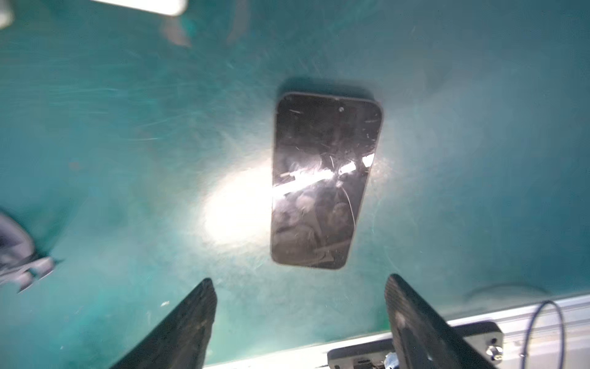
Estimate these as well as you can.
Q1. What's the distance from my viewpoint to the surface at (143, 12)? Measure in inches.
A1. Roughly 4.8 in

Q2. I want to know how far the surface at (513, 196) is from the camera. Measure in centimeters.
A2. Roughly 16.6 cm

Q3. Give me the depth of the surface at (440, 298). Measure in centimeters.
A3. Roughly 21.7 cm

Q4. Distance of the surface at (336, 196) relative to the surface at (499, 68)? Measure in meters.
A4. Roughly 0.128 m

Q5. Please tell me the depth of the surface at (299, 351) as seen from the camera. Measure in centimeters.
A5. Roughly 26.4 cm

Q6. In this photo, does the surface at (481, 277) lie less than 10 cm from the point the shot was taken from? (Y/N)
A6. N

